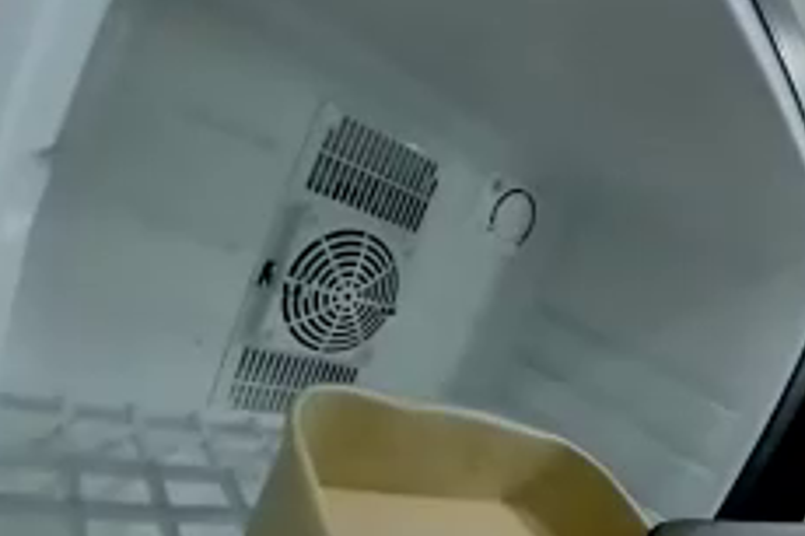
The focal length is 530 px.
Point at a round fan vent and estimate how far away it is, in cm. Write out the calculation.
Position in the image: (337, 296)
Edge pixels: (339, 229), (339, 352)
Span in pixels = 352 - 229 = 123 px
Actual span: about 7.9 cm
Distance = focal length * actual span / span in pixels = 530 * 7.9 / 123 = 34.0 cm
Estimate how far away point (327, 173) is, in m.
0.303
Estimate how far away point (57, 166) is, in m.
0.219
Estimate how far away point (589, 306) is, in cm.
38.7
